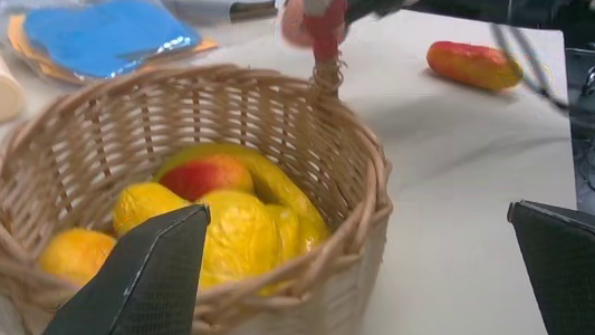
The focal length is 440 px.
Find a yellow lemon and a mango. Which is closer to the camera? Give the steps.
Yellow lemon: pixel (143, 201), depth ≈ 24.1 cm
Mango: pixel (192, 179), depth ≈ 26.9 cm
Depths: 24.1 < 26.9
Answer: yellow lemon
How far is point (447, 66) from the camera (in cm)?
50.4
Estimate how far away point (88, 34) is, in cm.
52.3
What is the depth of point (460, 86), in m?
0.504
